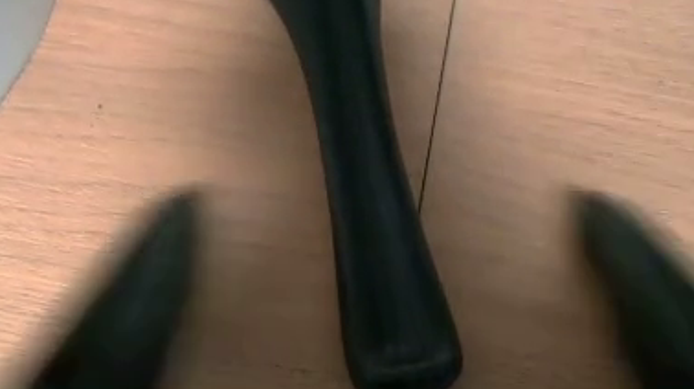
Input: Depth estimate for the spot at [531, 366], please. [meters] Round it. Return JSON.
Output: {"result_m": 0.13}
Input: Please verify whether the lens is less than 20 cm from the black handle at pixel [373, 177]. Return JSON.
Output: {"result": true}
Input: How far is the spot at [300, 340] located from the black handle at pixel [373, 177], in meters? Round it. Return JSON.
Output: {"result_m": 0.04}
